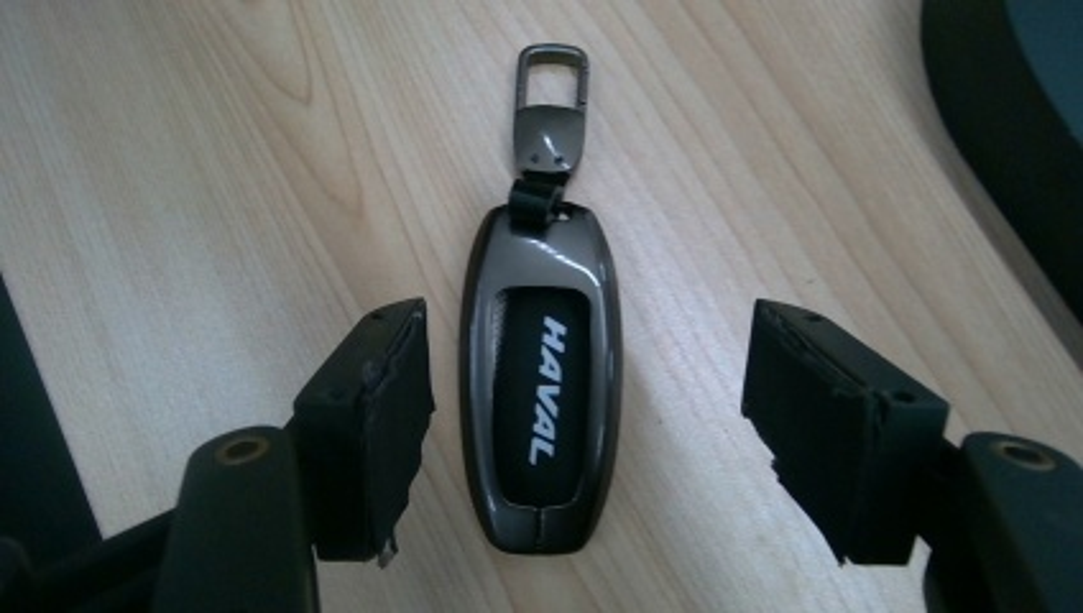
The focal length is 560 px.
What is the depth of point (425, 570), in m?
0.146
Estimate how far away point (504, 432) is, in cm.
14.0
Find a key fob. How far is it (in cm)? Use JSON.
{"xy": [540, 363], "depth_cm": 14.3}
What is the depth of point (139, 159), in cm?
16.4
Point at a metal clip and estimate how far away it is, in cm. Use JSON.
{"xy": [550, 126], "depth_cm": 15.6}
